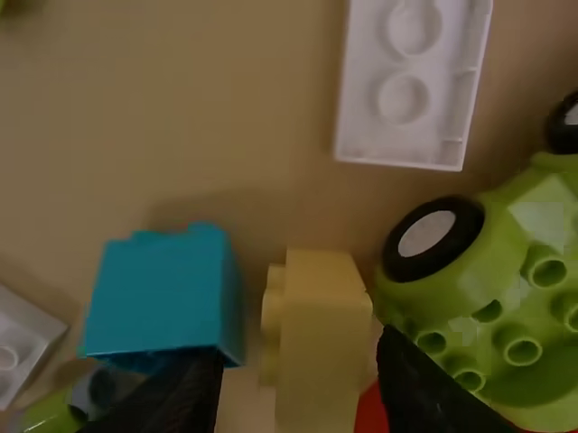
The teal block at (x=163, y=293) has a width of 4 cm.
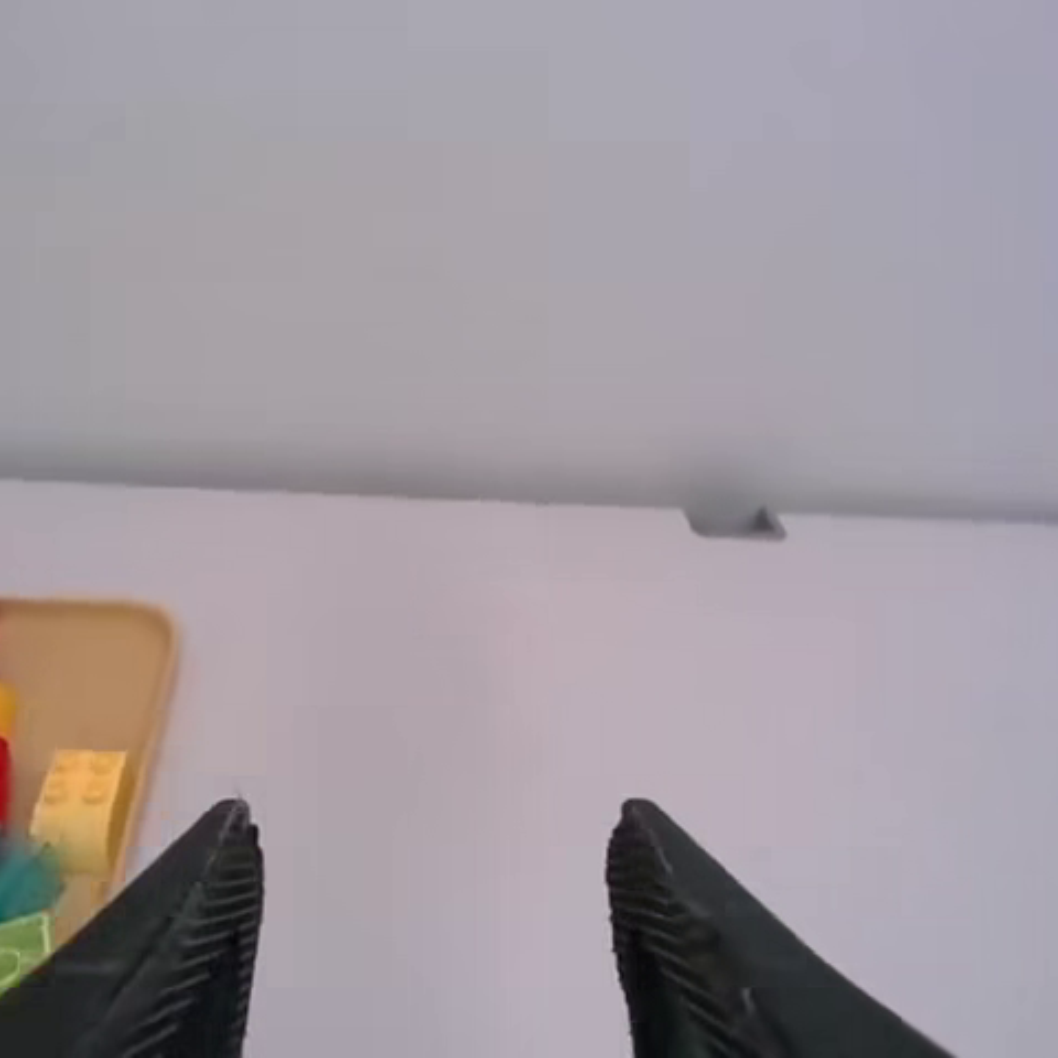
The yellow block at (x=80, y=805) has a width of 4 cm.
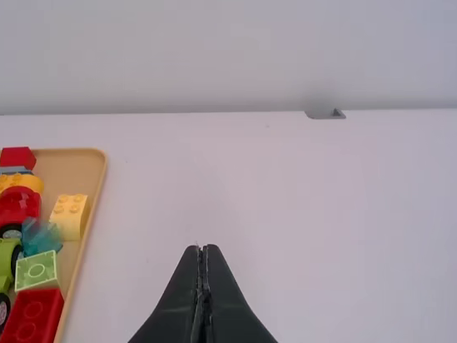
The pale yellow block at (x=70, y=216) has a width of 4 cm.
